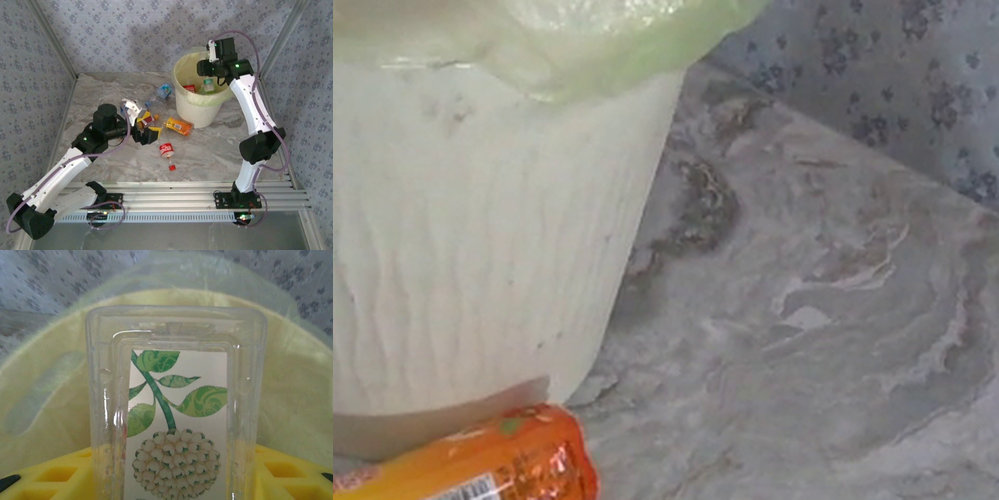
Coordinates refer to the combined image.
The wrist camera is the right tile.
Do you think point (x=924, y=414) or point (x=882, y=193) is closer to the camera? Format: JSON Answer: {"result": "point (x=924, y=414)"}
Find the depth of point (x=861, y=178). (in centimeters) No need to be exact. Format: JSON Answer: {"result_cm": 69}
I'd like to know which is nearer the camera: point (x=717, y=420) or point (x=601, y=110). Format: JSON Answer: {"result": "point (x=601, y=110)"}
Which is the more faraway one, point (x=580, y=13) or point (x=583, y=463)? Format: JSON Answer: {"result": "point (x=583, y=463)"}
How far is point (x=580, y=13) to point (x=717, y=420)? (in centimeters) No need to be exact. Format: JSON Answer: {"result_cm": 30}
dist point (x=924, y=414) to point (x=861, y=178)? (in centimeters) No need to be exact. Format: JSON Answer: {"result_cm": 24}
